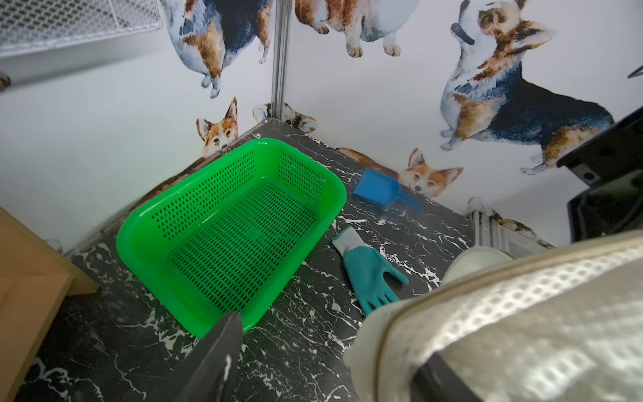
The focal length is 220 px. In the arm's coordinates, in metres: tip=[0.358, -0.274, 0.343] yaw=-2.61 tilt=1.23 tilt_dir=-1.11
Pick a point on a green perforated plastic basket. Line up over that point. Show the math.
Green perforated plastic basket: pixel (215, 245)
Where the gripper would land: (272, 394)
Offset right in the image ~ -0.142 m
Offset up in the image ~ 0.218 m
Image right, in the arm's axes = (cos(yaw), sin(yaw)) = (cos(-2.61), sin(-2.61)) = (-0.862, -0.507)
Image up, in the arm's axes = (-sin(yaw), cos(yaw)) = (0.507, -0.862)
Move = offset right * image right + offset up * image up = -0.142 * (-0.862, -0.507) + 0.218 * (0.507, -0.862) = (0.233, -0.116) m
Goal = tip + move = (0.358, -0.274) + (0.233, -0.116) = (0.591, -0.390) m
Distance to move = sqrt(0.233**2 + (-0.116)**2) = 0.260 m
Lined up to begin with (within 0.02 m)? 0.260 >= 0.02, so no
